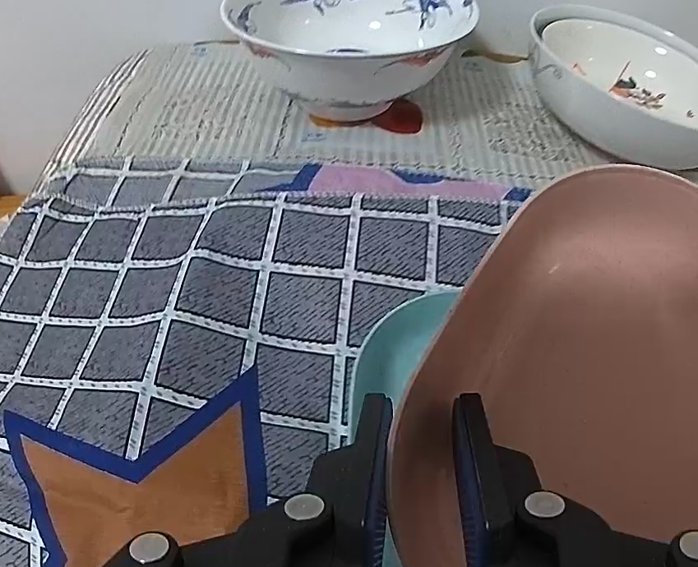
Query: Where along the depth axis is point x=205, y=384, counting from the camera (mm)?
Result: 217 millimetres
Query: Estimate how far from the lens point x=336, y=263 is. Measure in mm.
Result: 259 millimetres
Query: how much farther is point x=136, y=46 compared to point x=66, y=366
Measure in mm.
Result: 216 millimetres
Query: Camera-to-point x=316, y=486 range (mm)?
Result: 88 millimetres
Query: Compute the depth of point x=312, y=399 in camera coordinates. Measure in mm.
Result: 226 millimetres
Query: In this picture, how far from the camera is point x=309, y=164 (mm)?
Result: 314 millimetres
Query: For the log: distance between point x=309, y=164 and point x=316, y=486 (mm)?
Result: 254 millimetres
